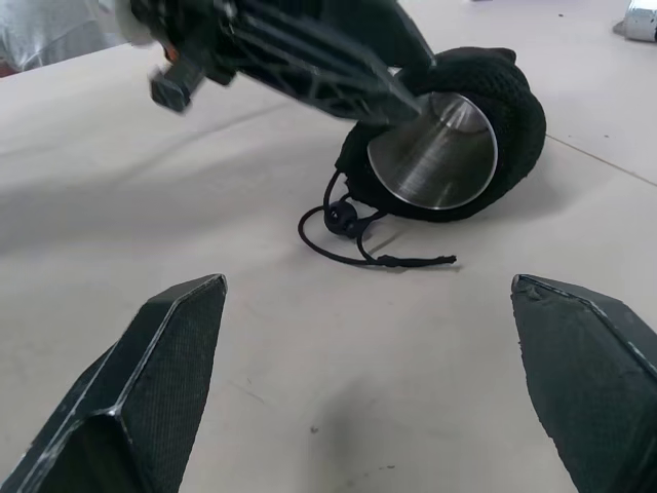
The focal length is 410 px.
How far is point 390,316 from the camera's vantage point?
155 mm

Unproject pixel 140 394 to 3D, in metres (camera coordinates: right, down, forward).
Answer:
(-0.028, 0.022, 0.060)

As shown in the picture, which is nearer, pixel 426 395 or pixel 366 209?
pixel 426 395

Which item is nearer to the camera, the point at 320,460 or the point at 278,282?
the point at 320,460

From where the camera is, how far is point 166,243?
0.670 ft

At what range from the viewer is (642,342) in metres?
0.063

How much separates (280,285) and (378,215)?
0.193ft

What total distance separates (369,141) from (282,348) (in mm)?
104

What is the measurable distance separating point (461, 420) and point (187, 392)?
8.3 centimetres

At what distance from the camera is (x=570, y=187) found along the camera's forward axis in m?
0.188

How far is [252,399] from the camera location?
137mm

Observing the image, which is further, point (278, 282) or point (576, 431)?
point (278, 282)

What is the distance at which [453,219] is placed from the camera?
0.632 feet

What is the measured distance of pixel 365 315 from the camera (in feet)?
0.518

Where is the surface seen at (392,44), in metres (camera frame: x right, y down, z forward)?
(0.025, -0.077, 0.153)

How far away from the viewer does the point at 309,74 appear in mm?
144

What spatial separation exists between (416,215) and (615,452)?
13.8 cm
